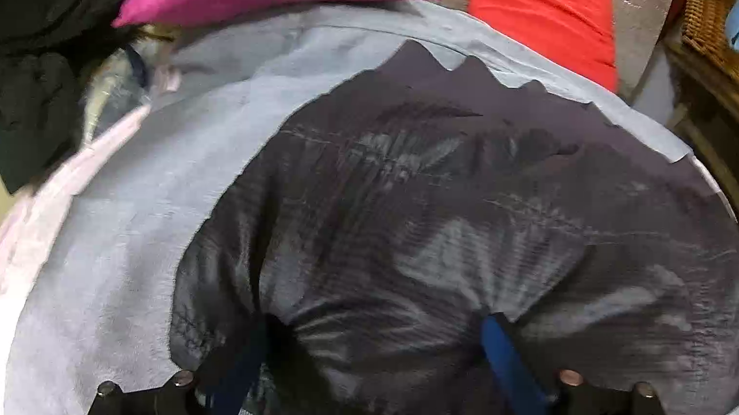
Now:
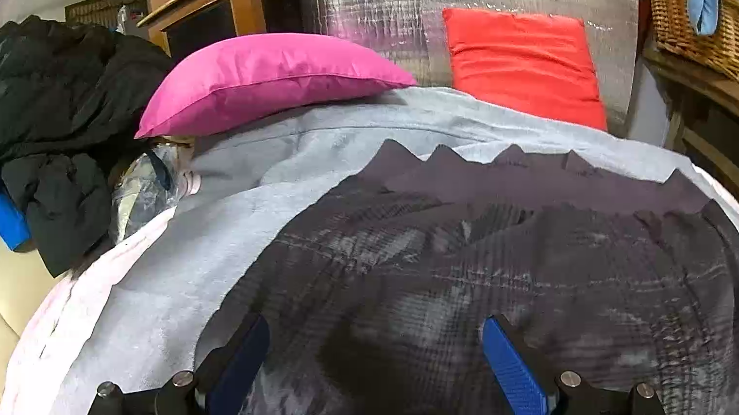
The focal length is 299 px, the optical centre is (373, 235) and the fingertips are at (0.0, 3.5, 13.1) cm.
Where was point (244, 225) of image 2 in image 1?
[231, 120]
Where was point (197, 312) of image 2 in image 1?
[169, 220]
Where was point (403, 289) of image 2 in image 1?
[453, 209]
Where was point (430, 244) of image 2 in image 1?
[479, 156]
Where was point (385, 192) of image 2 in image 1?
[413, 91]
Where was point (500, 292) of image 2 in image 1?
[556, 235]
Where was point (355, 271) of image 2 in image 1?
[393, 176]
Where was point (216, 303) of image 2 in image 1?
[202, 210]
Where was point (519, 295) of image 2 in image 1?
[572, 242]
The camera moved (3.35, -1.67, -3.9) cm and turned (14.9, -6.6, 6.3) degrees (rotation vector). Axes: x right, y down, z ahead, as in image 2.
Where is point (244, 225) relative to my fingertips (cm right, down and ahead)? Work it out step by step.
In image 1: (231, 120)
Lens distortion: too large to triangulate
Depth: about 32.6 cm
Right of the camera: about -15.0 cm
Down from the camera: about -1.2 cm
From the fingertips = (right, down, depth) - fingertips = (-15.0, -1.2, 32.6) - (0.0, 3.5, 13.1) = (-15.0, -4.7, 19.5) cm
Between the fingers? no
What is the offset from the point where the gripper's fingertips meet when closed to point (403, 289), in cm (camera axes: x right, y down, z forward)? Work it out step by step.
In image 1: (453, 209)
Lens distortion: small
Corrected for the turn = (453, 209) rotated by (-14.9, 6.6, -6.3) degrees = (493, 277)
Shift in x = 493 - 403 = 90 px
Pixels from centre = 493 - 373 = 120 px
Depth = (focal length * move right - pixels from centre * move ahead) / shift = (299 * 3.35 - 120 * (-3.9)) / 90 = (1001.65 - (-468)) / 90 = 1469.65 / 90 = 16.3 cm
Right of the camera = (x - centre x) * depth / focal length = (403 - 373) * 16.3 / 299 = 1.6 cm
Down from the camera = (y - centre y) * depth / focal length = (289 - 235) * 16.3 / 299 = 2.9 cm
From the fingertips = (right, down, depth) - fingertips = (1.6, 2.9, 16.3) - (0.0, 3.5, 13.1) = (1.6, -0.6, 3.2) cm
Between the fingers? no
